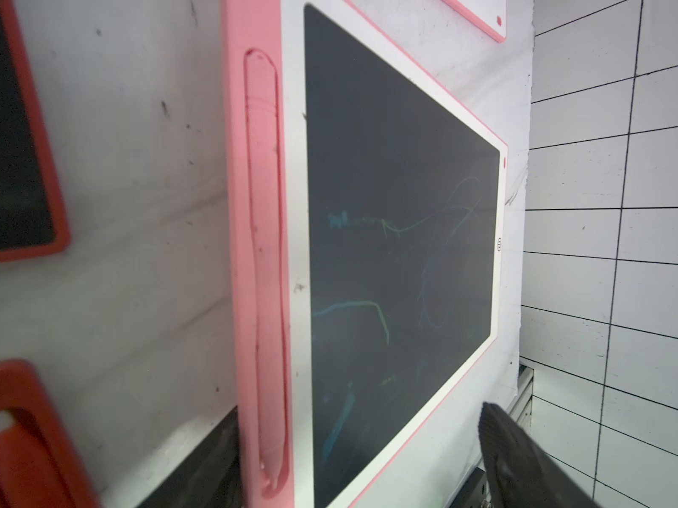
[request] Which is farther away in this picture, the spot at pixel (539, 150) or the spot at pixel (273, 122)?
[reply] the spot at pixel (539, 150)
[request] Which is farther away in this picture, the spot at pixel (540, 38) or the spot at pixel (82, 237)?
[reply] the spot at pixel (540, 38)
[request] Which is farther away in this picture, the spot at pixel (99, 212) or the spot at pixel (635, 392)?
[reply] the spot at pixel (635, 392)
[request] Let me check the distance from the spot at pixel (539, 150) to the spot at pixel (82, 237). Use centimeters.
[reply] 48.9 cm
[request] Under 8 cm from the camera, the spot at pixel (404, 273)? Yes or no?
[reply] no
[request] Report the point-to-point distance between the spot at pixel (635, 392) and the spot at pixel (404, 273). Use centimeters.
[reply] 43.4 cm
